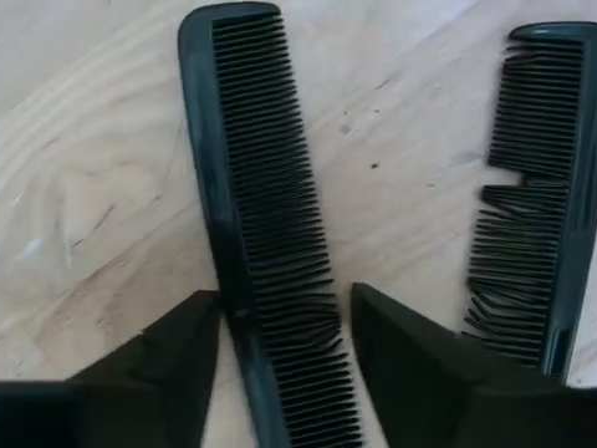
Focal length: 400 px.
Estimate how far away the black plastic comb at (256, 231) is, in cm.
9.6
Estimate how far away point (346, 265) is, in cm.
9.9
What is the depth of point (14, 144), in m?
0.09
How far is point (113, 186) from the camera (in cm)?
9.6
